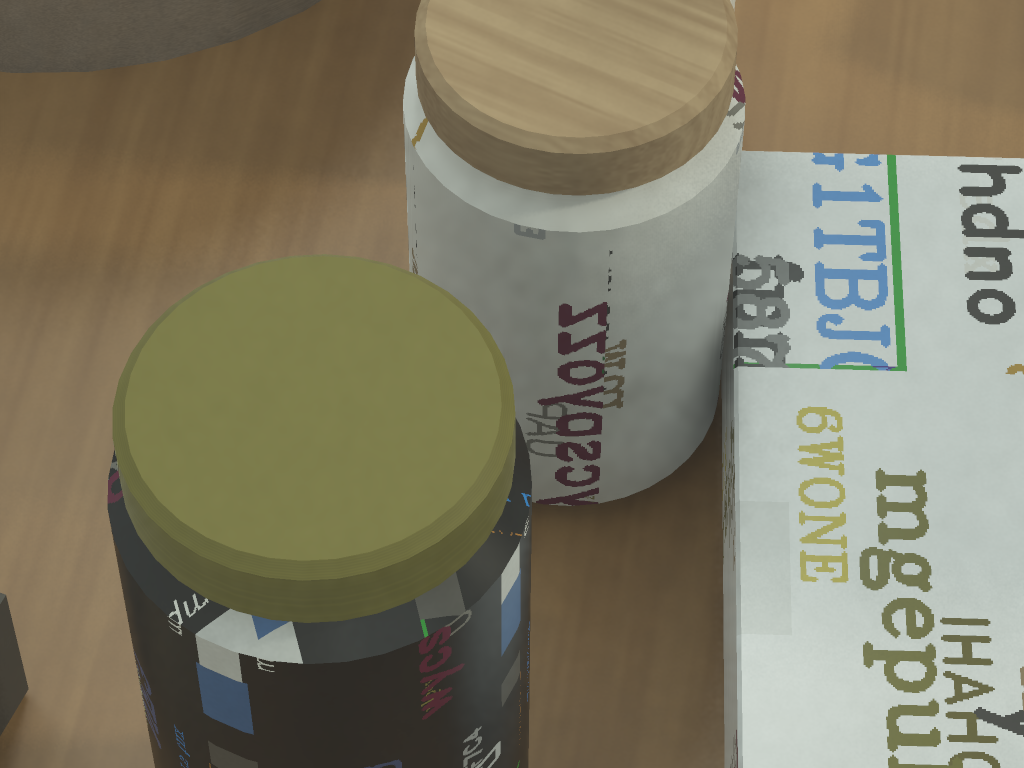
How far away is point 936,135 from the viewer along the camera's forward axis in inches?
26.53

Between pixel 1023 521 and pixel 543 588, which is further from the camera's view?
pixel 543 588

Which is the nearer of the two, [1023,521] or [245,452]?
[245,452]

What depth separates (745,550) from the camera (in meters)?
0.562

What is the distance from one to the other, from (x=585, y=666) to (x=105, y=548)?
0.098m

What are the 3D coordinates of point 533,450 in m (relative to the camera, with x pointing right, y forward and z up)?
(0.004, 0.595, -0.013)

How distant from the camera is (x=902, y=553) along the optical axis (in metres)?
0.562

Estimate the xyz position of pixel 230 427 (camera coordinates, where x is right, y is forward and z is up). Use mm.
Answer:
(-40, 441, -6)

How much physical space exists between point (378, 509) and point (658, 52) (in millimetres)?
137

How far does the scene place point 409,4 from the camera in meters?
0.697

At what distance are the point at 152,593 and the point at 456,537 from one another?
0.047 metres

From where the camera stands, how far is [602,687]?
0.591 metres

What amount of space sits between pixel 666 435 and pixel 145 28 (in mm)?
160

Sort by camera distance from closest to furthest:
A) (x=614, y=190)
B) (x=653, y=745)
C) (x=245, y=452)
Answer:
(x=245, y=452) → (x=614, y=190) → (x=653, y=745)

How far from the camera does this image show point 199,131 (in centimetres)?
67.4

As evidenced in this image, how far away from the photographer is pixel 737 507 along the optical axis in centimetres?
56.8

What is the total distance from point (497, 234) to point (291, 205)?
12.5 centimetres

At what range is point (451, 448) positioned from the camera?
1.441ft

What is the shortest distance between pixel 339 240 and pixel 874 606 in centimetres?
16.0

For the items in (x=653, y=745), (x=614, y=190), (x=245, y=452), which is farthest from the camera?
(x=653, y=745)

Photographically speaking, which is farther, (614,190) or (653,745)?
(653,745)

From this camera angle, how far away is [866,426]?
0.578m

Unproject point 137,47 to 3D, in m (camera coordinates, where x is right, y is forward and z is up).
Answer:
(-0.083, 0.681, 0.074)
